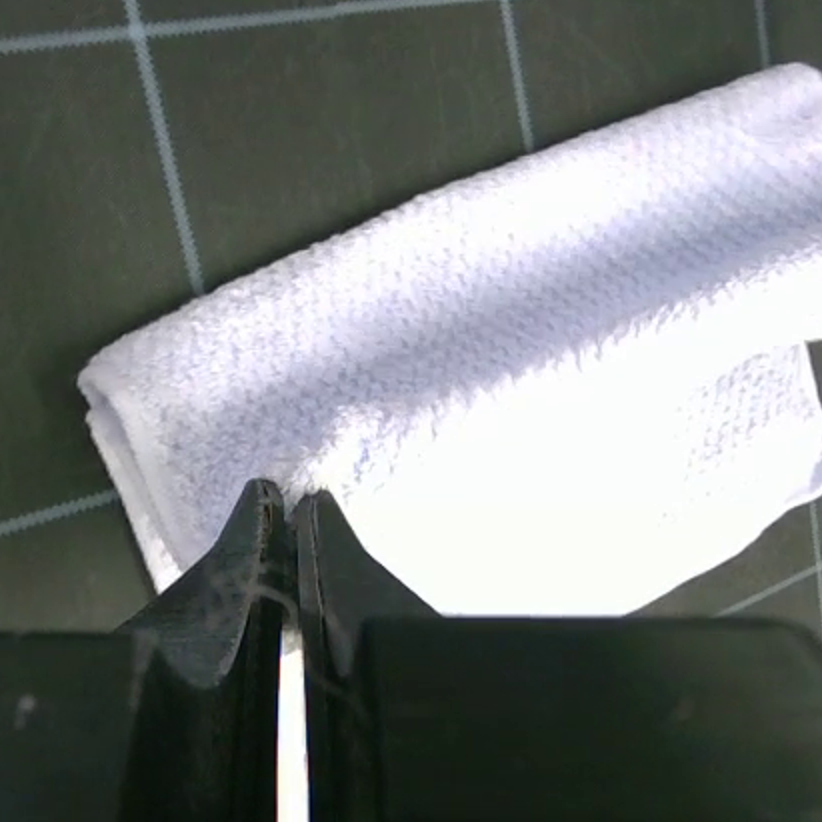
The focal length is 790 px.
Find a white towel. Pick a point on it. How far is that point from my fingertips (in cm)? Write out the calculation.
Where the fingertips would meet: pixel (290, 510), depth ≈ 14.9 cm
White towel: pixel (539, 375), depth ≈ 18.9 cm
Ahead = object depth − fingertip depth = 18.9 − 14.9 = 4.0 cm
Right of the fingertips ≈ 5.9 cm
Down from the fingertips ≈ -2.8 cm
Total distance = √(ahead² + right² + down²) = √(4.0² + 5.9² + (-2.8)²) = 7.7 cm
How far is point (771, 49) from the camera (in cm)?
26.8
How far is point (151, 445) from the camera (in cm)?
17.4
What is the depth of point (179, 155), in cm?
19.5
